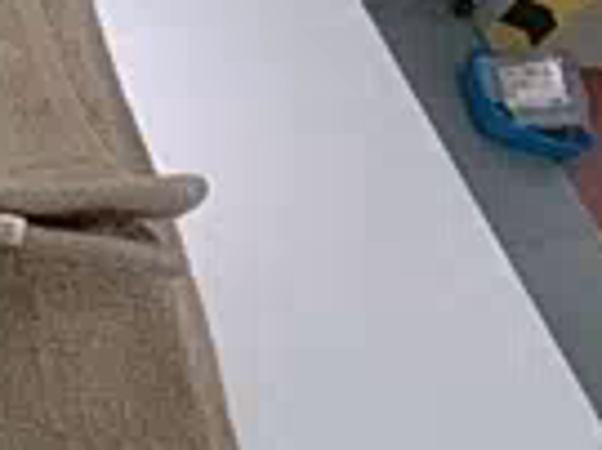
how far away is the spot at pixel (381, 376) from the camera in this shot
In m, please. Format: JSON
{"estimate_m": 0.370}
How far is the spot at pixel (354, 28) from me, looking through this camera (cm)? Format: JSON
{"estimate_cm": 49.6}
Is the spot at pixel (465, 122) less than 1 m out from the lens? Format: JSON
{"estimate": false}
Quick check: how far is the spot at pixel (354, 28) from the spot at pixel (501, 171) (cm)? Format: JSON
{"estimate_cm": 166.1}
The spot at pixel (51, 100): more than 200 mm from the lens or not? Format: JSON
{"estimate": true}
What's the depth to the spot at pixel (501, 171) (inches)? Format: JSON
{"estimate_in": 83.0}
